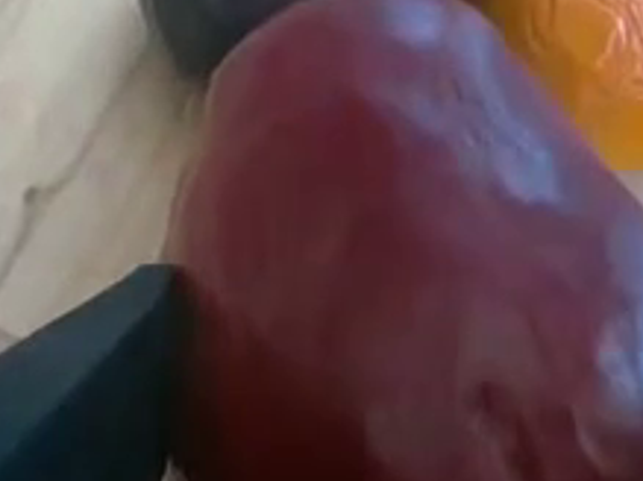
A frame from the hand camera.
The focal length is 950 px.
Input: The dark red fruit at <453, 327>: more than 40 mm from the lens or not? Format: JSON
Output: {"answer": true}
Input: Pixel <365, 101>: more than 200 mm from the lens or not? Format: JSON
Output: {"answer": false}
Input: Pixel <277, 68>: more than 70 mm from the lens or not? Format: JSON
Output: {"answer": true}
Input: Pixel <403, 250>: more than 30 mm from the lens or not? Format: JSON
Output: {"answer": true}
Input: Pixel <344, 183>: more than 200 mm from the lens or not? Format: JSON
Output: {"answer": false}
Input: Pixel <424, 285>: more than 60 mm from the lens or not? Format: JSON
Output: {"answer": true}
